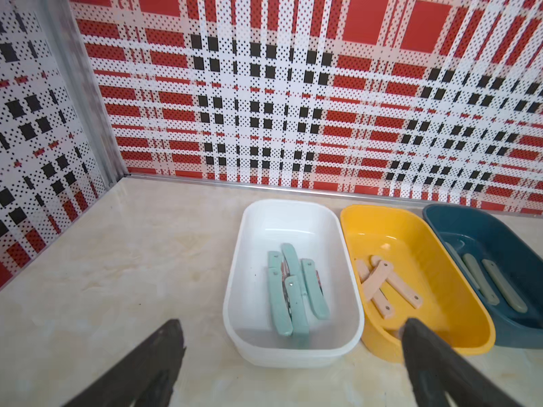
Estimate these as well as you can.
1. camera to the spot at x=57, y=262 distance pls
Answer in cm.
37.5 centimetres.
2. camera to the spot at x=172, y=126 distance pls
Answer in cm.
53.9 centimetres.
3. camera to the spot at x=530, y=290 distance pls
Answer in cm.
35.0 centimetres.
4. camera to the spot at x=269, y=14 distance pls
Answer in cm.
40.6 centimetres.
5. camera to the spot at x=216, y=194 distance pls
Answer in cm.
53.3 centimetres.
